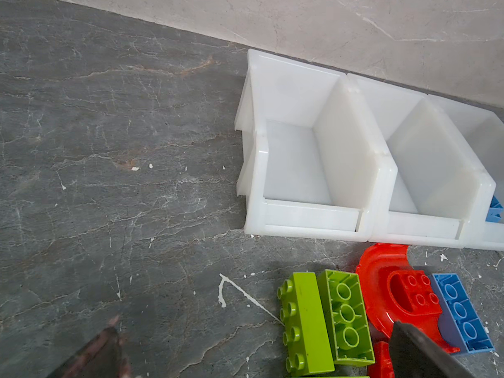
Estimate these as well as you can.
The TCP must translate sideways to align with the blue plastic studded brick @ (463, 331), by 7.0 in to the right.
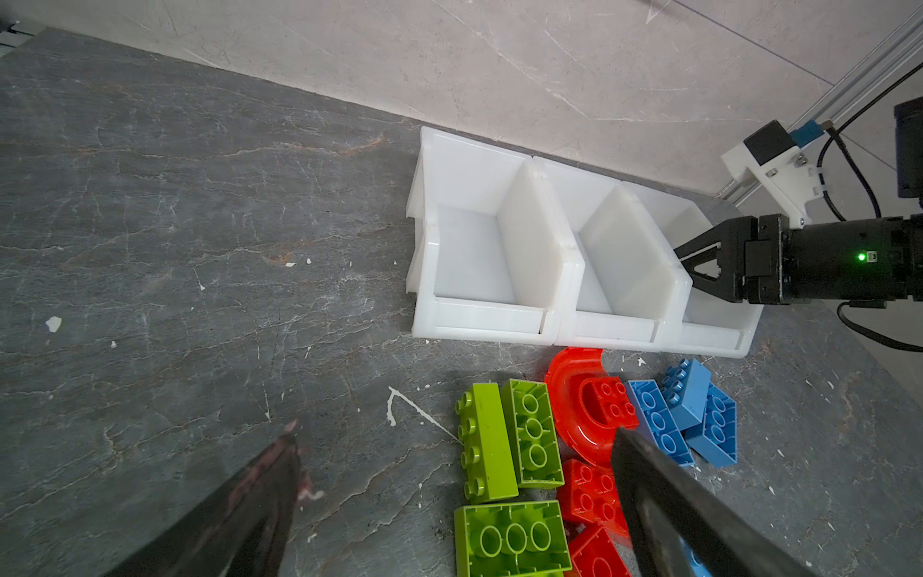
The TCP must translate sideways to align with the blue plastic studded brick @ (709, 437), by 8.6 in to the right.
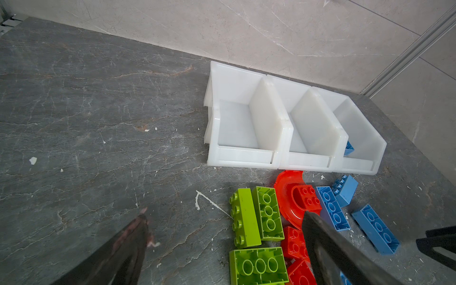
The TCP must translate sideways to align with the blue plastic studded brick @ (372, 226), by 9.8 in to the right.
